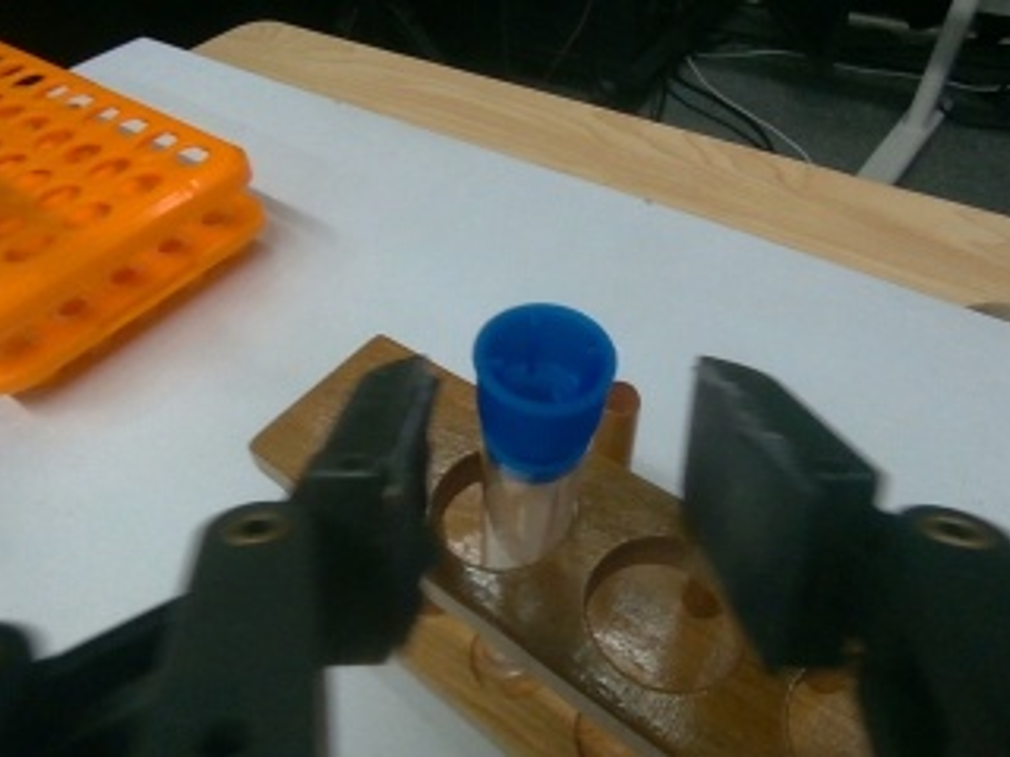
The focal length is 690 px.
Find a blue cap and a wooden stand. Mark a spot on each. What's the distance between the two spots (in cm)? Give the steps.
Blue cap: pixel (544, 357), depth ≈ 8.2 cm
Wooden stand: pixel (598, 648), depth ≈ 9.5 cm
Difference across the image ≈ 4.1 cm
Depth difference = 9.5 - 8.2 = 1.3 cm
Total distance = sqrt(difference across the image^2 + depth difference^2) = sqrt(4.1^2 + 1.3^2) = 4.3 cm
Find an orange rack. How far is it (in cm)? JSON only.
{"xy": [96, 200], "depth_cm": 25.6}
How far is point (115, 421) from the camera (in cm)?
24.5
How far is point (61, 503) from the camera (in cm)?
22.3
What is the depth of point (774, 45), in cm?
175.6
